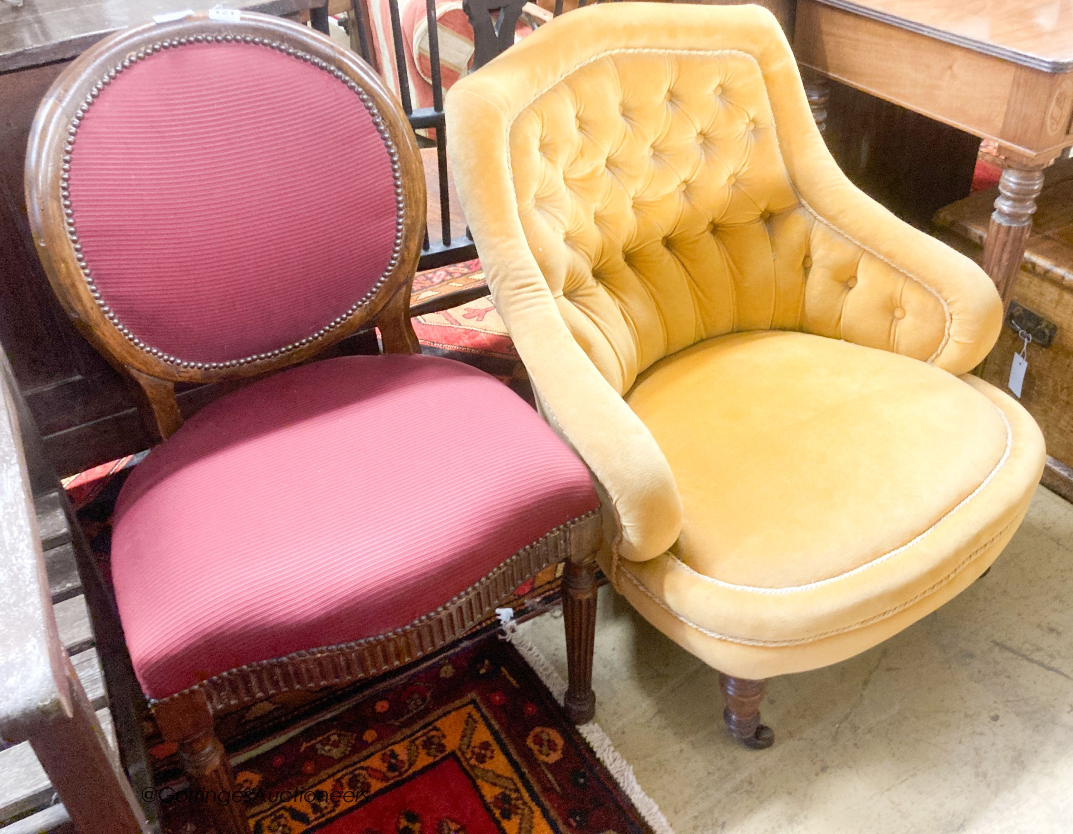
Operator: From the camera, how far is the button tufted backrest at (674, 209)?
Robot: Its depth is about 159.1 centimetres.
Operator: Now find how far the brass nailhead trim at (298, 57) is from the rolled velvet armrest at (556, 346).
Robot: Just about 43.3 centimetres.
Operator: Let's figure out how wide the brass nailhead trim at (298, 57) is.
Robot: Looks like 37.4 centimetres.
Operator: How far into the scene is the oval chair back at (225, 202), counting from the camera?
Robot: About 136.7 centimetres.
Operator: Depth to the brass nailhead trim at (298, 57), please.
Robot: 138.3 centimetres, roughly.
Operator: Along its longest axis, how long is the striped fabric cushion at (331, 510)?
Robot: close to 48.3 centimetres
